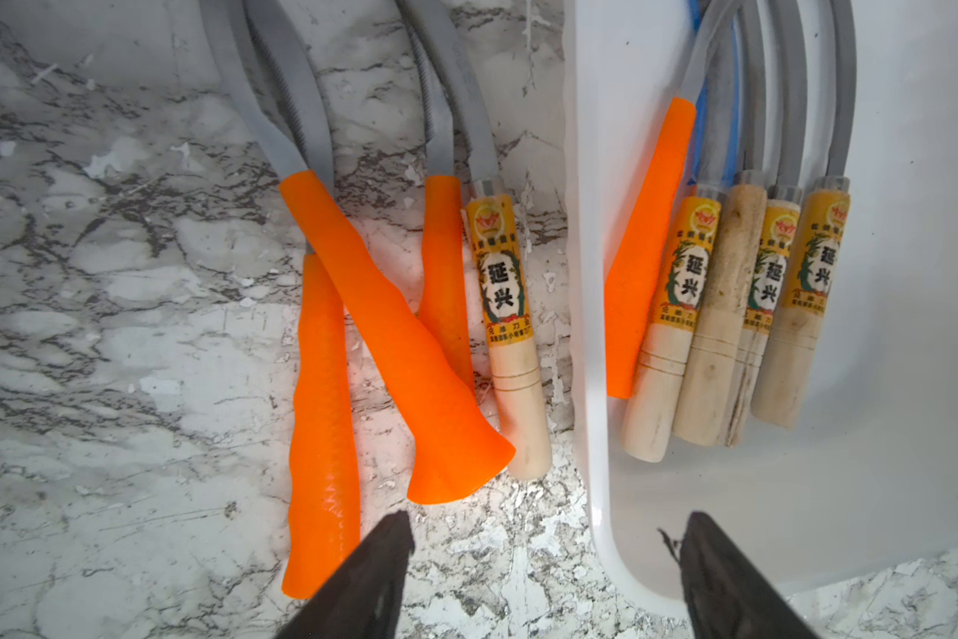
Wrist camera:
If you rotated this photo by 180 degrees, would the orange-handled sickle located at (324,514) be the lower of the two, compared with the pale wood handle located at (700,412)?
No
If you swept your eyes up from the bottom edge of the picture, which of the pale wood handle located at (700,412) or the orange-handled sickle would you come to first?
The orange-handled sickle
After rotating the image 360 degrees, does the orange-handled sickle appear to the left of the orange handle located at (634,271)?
Yes
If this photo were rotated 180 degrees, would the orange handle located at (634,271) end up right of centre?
No
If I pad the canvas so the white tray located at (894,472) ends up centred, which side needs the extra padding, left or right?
Right
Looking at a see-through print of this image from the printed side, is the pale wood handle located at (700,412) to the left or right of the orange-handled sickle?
Right
